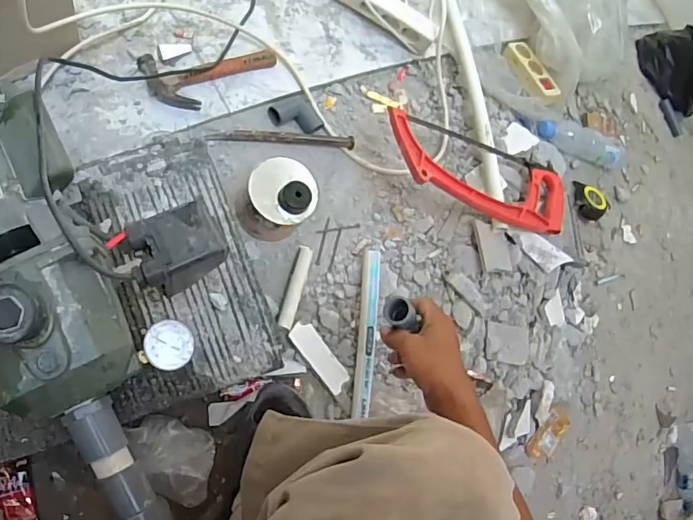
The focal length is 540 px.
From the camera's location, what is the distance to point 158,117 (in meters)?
0.75

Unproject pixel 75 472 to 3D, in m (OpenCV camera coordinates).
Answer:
(-0.366, 0.294, 0.629)

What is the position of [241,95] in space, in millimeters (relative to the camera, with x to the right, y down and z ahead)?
(-149, -259, 799)

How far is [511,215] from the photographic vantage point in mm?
835

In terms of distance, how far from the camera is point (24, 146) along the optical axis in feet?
1.43

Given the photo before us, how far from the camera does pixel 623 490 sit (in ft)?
3.17

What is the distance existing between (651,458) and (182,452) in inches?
39.83

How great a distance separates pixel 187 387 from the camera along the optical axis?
61.3cm

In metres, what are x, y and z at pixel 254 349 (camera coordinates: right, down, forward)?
(-0.114, 0.111, 0.651)

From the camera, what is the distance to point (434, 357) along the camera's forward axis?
1.782 feet

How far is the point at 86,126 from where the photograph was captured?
27.83 inches

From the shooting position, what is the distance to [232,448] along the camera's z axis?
27.56 inches

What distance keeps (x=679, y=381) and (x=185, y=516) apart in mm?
1098

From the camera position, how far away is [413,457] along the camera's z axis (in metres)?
0.30
